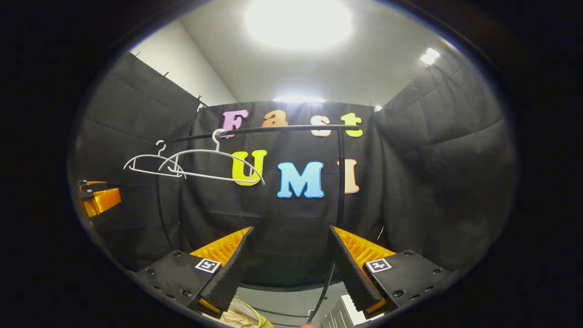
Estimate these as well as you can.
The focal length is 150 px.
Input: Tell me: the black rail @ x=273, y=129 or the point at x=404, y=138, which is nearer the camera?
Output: The black rail @ x=273, y=129
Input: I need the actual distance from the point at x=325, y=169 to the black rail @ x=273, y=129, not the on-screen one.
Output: 0.729 m
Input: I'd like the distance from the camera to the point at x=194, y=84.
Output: 1.580 m
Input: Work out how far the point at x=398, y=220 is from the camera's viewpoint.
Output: 0.754 m
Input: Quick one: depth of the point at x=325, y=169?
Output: 1.089 m
